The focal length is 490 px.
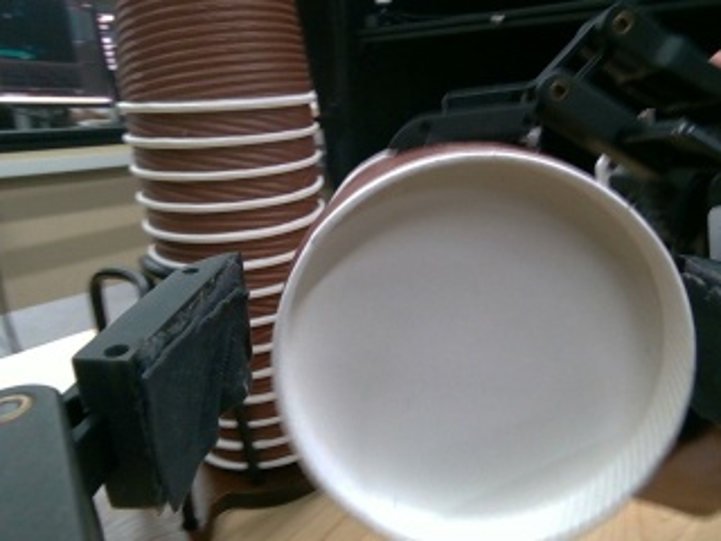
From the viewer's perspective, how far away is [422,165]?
0.085 meters

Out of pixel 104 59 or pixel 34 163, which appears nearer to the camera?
pixel 34 163

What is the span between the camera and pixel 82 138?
1.077 meters

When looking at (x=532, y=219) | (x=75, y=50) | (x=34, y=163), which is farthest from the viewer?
(x=75, y=50)

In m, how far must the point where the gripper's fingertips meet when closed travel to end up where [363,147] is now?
1.540

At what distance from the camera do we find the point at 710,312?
77mm

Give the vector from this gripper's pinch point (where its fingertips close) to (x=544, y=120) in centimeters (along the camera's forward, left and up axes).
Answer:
(2.1, -3.1, 5.0)

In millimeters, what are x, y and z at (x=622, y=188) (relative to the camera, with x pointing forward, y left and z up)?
(136, -76, 24)

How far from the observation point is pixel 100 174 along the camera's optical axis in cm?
146.1

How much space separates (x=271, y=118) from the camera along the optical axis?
0.213 metres

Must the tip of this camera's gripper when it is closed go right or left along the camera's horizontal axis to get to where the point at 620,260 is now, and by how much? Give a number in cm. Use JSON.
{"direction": "right", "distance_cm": 2.3}

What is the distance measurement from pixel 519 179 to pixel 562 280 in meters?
0.019

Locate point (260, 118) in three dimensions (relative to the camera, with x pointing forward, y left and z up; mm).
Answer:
(210, 42, 64)

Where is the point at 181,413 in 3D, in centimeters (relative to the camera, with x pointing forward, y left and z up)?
(7.8, 2.7, -2.2)

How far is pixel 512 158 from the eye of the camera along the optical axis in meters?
0.083

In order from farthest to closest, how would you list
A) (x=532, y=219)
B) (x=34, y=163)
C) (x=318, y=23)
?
(x=318, y=23) → (x=34, y=163) → (x=532, y=219)

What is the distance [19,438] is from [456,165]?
7.2cm

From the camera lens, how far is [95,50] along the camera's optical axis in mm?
1712

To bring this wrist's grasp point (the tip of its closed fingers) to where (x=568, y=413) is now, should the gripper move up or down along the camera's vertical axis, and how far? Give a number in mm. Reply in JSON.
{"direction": "down", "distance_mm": 20}

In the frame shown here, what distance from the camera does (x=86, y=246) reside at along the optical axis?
1473 mm

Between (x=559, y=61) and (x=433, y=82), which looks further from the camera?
(x=433, y=82)

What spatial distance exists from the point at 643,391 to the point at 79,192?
1601 millimetres

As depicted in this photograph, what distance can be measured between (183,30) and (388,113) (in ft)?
4.904

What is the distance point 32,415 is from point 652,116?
0.510 feet

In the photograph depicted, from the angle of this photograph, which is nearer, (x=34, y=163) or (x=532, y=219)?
(x=532, y=219)

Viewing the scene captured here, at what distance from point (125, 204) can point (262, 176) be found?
1.474 metres

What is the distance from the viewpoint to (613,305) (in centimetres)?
7.8
